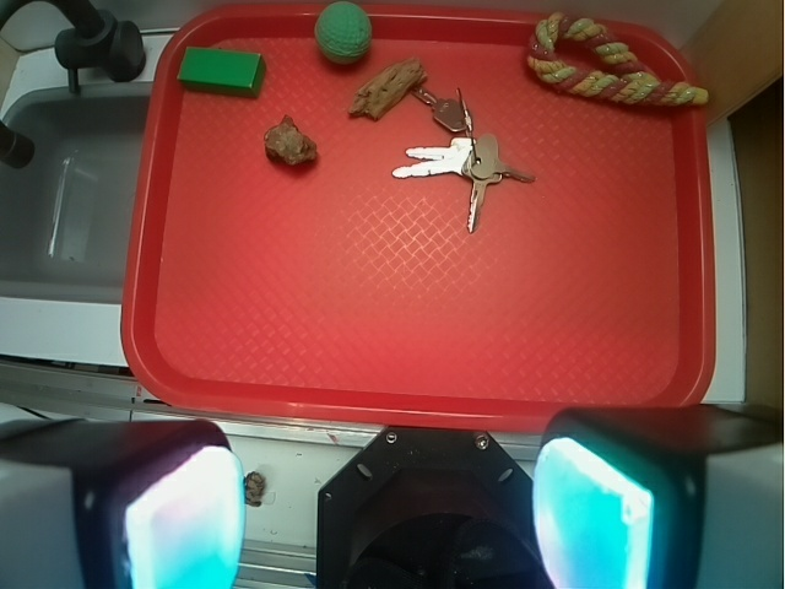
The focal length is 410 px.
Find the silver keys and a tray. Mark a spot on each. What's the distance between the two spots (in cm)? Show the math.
Silver keys: at (459, 161), depth ~ 28.9 cm
Tray: at (405, 319), depth ~ 28.4 cm
Gap across the image ~ 12.0 cm
Depth gap = 28.9 - 28.4 = 0.5 cm
Distance = sqrt(gap across the image**2 + depth gap**2) = sqrt(12.0**2 + 0.5**2) = 12.0 cm
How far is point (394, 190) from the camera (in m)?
0.292
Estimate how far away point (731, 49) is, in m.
0.238
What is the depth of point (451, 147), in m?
0.291
